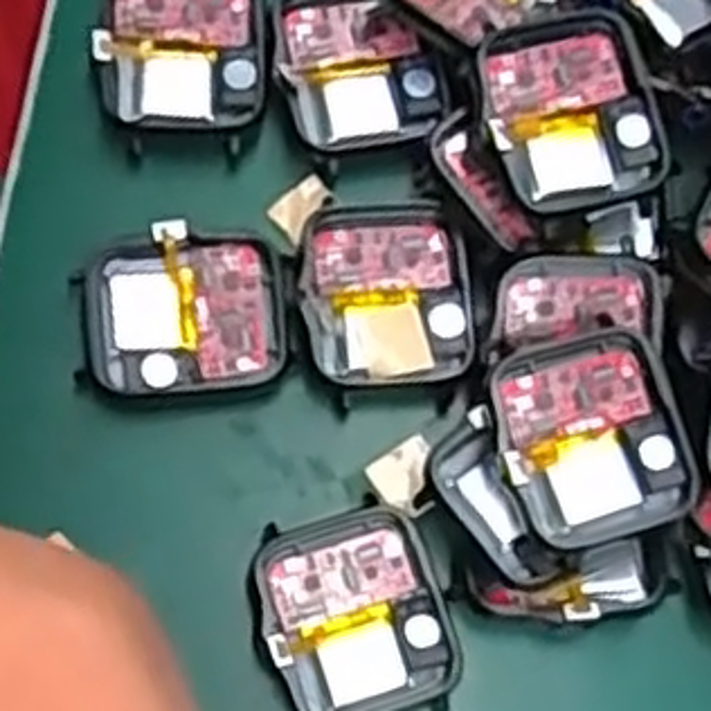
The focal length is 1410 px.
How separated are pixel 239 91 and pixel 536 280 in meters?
0.08

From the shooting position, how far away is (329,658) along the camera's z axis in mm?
291

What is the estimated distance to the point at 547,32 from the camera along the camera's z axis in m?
0.32

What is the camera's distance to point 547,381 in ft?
0.96

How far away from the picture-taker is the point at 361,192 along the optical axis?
32.5 cm

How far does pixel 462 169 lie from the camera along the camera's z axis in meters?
0.32

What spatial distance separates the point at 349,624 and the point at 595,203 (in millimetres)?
105

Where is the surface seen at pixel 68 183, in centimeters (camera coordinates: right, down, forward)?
(-6.5, -3.9, 32.6)

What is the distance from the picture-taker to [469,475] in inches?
11.58

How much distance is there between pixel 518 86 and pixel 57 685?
0.19 m

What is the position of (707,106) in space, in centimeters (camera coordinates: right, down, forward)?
(8.0, -5.6, 32.4)

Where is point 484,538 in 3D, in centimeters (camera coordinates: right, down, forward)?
(2.7, 3.8, 29.2)

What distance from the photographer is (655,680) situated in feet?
1.00

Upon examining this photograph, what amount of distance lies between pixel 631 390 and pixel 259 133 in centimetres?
10.4

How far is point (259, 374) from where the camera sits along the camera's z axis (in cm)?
31.0

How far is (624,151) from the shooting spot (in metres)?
0.31
